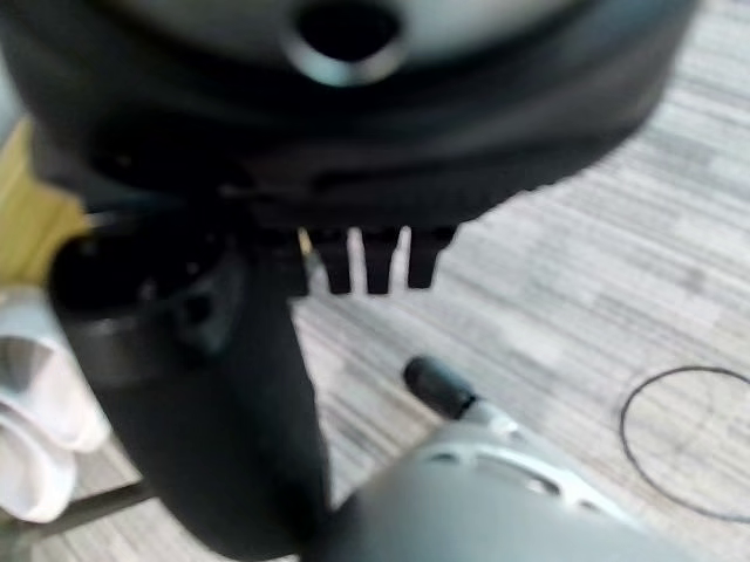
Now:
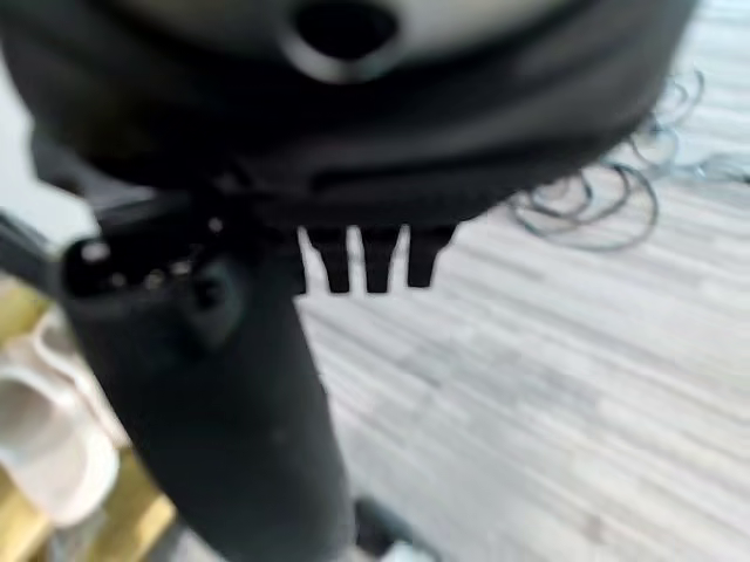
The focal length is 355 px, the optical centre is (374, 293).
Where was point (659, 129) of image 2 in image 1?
out of view
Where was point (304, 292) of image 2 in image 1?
on the gripper
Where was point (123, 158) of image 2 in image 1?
on the gripper
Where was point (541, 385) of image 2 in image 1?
[648, 149]
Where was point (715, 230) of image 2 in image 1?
out of view
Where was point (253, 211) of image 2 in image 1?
on the gripper
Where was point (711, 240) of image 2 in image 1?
out of view
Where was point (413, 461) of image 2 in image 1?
[502, 237]
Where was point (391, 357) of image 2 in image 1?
hidden
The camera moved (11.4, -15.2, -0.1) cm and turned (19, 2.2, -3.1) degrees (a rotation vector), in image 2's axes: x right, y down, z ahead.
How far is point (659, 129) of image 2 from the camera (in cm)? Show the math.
Same point in image 1: out of view, so can't triangulate
Estimated depth ≈ 76.4 cm
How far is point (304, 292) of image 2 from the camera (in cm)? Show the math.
Same point in image 1: it moves with the camera, so can't triangulate
Estimated depth ≈ 9.4 cm
